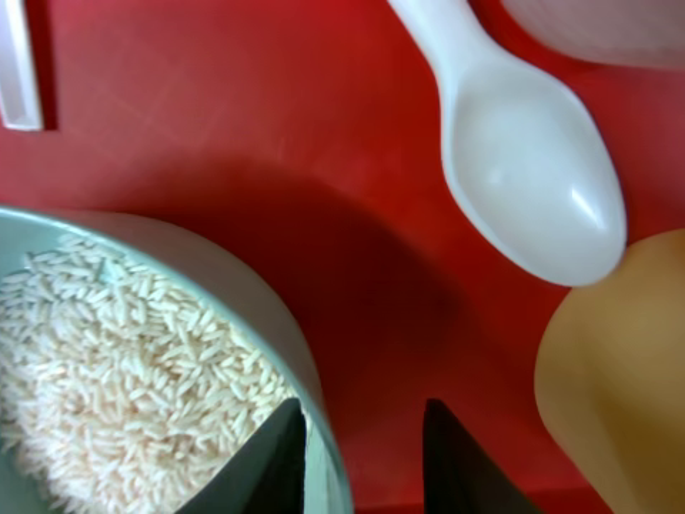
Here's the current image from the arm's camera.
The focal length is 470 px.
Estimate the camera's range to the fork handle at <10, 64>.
about 104 millimetres

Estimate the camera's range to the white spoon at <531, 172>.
about 99 millimetres

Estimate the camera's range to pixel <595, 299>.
about 104 millimetres

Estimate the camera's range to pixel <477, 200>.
about 103 millimetres

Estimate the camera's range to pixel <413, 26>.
about 94 millimetres

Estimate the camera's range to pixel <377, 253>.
about 116 millimetres

